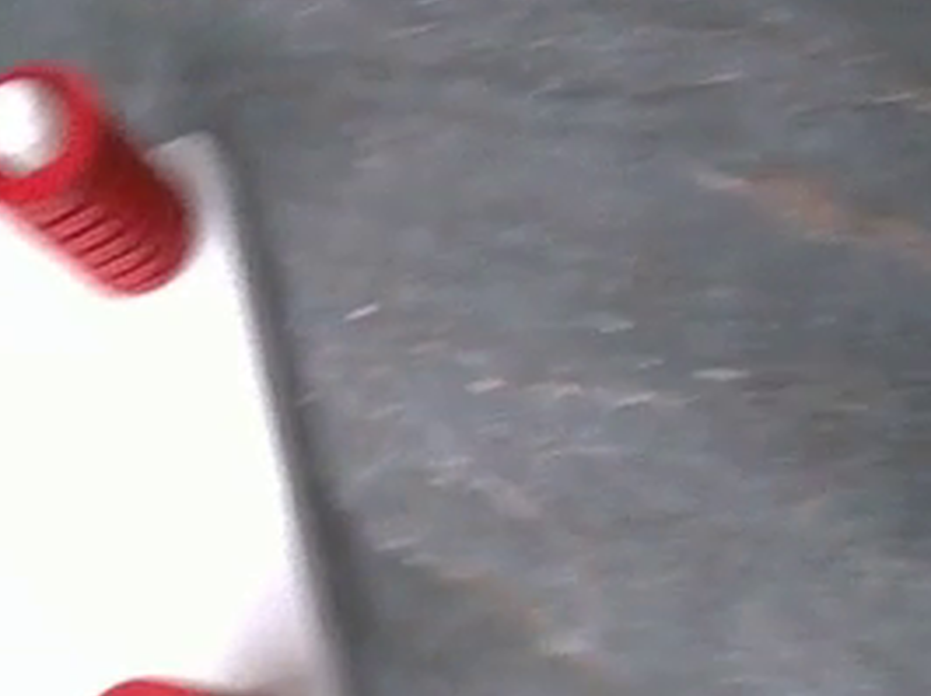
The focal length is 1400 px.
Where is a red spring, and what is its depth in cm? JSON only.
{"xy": [43, 152], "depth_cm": 25.2}
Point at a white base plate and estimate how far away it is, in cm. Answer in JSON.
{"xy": [26, 487], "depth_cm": 30.6}
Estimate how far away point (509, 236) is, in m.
0.300
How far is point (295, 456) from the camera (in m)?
0.305
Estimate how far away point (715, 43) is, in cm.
29.5
